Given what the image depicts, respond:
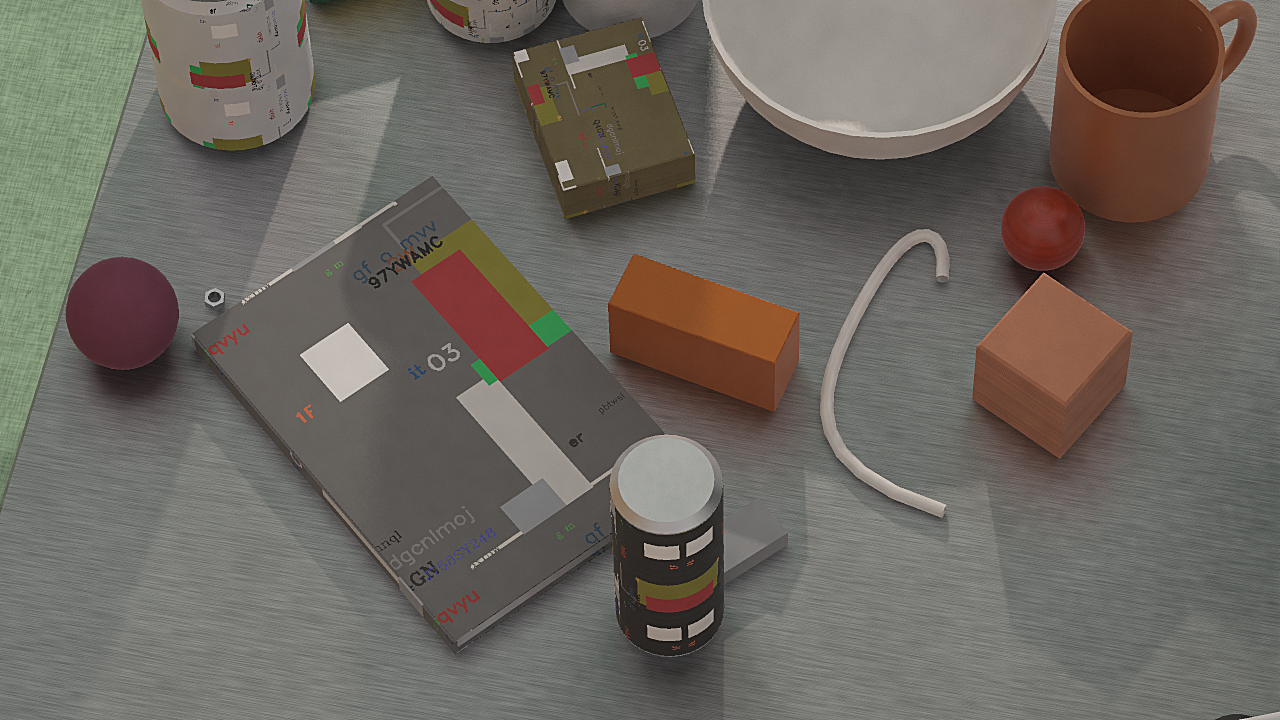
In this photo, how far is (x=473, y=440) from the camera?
7.834ft

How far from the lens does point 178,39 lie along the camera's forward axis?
2.407 metres

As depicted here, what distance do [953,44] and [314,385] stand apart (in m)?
0.388

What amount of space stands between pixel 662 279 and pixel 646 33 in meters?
0.163

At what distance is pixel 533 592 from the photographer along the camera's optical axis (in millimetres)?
2356

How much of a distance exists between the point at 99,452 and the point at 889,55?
464mm

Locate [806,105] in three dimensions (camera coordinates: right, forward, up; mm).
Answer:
(87, 2493, 132)

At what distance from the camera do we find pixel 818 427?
7.886 feet

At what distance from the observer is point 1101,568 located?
2.360 meters

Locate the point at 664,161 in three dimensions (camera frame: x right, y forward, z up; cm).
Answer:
(1.3, 245.2, 10.1)

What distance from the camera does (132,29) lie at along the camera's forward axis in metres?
3.497

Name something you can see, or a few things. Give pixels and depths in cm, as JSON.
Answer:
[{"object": "mug", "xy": [1141, 101], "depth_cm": 249.4}, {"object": "nut", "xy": [214, 294], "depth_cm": 244.7}]

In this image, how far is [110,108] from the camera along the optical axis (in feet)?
11.361

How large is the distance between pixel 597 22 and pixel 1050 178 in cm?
25.2

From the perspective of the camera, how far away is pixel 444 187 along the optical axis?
2.480 meters
